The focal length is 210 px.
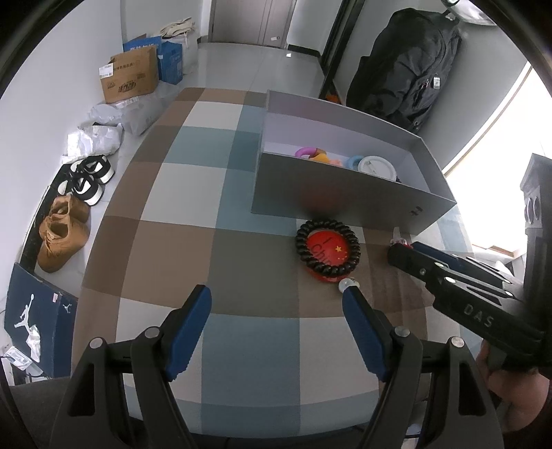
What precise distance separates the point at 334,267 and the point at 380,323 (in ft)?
0.229

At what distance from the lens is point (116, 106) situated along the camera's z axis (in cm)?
61.9

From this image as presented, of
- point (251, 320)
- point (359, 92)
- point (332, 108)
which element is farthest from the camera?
point (359, 92)

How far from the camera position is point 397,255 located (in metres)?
0.148

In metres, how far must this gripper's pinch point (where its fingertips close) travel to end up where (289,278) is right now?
0.022

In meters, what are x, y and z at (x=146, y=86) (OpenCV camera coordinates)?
(-0.583, -0.675, 0.649)

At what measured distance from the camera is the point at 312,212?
165mm

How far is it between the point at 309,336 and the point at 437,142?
538 millimetres

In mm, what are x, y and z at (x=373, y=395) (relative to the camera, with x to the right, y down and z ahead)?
(74, 121, 114)

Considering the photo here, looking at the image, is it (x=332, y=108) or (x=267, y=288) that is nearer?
(x=267, y=288)

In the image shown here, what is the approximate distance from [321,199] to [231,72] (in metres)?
1.527

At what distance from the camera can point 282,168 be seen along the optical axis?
12.5 cm

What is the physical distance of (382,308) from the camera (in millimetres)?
150

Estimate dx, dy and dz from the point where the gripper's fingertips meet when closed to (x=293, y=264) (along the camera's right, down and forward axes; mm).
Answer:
(13, -14, 24)

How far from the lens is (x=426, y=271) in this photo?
0.391 feet

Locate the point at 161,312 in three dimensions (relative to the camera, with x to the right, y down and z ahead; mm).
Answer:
(-75, 50, 119)

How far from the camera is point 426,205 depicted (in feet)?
0.484

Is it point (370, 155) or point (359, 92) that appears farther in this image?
point (359, 92)

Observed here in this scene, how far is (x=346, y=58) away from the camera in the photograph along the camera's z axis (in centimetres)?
89.0

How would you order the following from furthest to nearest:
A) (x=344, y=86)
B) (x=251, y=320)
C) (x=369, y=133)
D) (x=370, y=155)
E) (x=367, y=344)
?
1. (x=344, y=86)
2. (x=370, y=155)
3. (x=369, y=133)
4. (x=251, y=320)
5. (x=367, y=344)

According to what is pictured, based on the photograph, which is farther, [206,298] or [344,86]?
[344,86]

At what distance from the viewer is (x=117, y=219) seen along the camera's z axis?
0.457ft

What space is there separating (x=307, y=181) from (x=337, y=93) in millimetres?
1316

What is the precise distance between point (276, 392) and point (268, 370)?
0.66 inches

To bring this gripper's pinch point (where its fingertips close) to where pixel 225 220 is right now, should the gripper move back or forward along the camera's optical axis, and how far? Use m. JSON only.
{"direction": "forward", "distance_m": 0.029}

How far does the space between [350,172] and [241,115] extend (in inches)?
6.80

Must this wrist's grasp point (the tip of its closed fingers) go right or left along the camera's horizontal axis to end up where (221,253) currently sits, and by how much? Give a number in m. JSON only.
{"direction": "left", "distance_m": 0.038}
